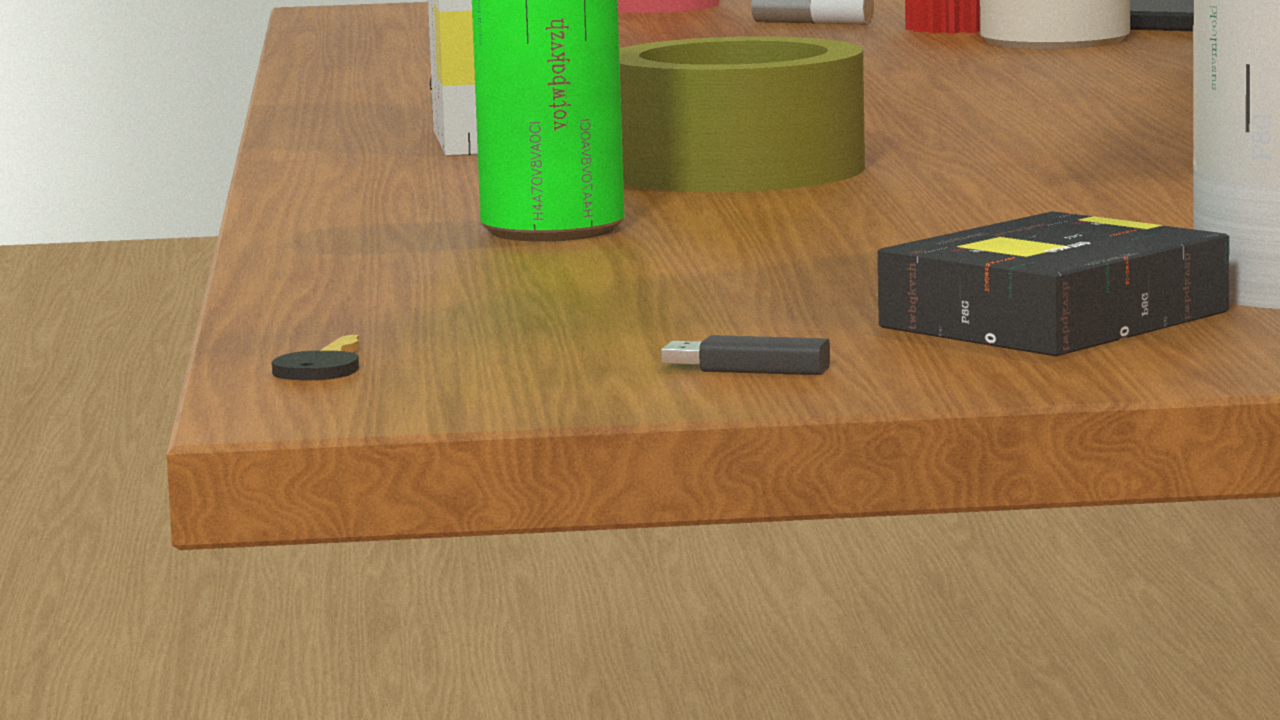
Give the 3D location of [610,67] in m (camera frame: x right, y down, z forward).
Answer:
(-0.011, -0.106, 1.265)

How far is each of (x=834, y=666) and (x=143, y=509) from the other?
3.489 ft

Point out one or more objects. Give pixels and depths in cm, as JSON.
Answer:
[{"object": "key", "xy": [320, 361], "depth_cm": 105.7}, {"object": "plug", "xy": [752, 354], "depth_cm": 103.7}]

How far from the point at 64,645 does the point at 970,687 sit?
950 mm

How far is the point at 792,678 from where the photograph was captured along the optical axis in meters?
3.458

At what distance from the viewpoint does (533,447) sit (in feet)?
3.205

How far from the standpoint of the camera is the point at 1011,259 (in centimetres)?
107.0

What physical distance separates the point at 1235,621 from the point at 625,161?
2328mm

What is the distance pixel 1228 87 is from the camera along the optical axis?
110.8 centimetres

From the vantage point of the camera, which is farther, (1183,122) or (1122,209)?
(1183,122)

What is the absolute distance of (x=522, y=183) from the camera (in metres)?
1.262

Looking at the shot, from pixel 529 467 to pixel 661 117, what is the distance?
41.1 cm

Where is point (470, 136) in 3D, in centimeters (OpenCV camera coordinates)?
(-7.1, -9.4, 147.4)

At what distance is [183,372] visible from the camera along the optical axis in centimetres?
495.5

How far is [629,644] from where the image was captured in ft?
11.771

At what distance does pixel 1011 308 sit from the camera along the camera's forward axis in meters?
1.059

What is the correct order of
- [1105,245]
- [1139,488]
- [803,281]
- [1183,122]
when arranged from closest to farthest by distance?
[1139,488]
[1105,245]
[803,281]
[1183,122]

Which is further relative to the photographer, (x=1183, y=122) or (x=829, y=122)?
(x=1183, y=122)
